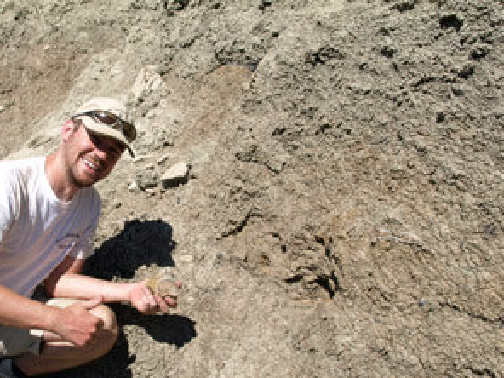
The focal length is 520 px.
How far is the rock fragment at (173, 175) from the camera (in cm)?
277.1
